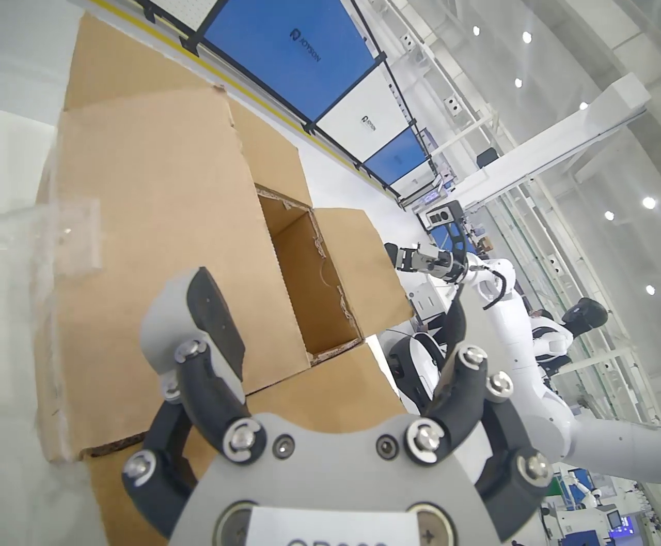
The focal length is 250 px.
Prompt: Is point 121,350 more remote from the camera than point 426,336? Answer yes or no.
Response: no

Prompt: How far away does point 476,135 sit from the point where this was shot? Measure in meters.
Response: 7.17 meters

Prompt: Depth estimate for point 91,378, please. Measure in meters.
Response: 0.12 meters

